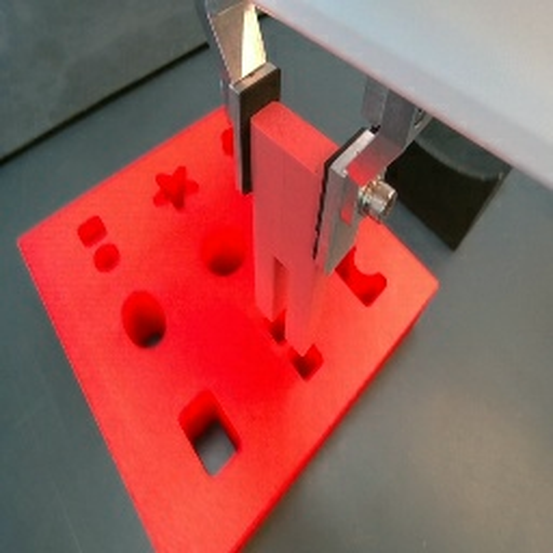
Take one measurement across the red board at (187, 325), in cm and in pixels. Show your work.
Physical span: about 24.2 cm
Edge pixels: (48, 218), (327, 433)
Apparent span = sqrt((327 - 48)^2 + (433 - 218)^2) = 352 px
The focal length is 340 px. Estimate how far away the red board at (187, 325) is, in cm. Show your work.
Depth = focal length * physical span / apparent span = 340 * 24.2 / 352 = 23.4 cm
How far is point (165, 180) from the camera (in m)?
0.292
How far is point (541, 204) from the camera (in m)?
0.362
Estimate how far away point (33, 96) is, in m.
0.361
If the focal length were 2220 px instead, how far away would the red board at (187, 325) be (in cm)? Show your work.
Depth = focal length * physical span / apparent span = 2220 * 24.2 / 352 = 152.6 cm
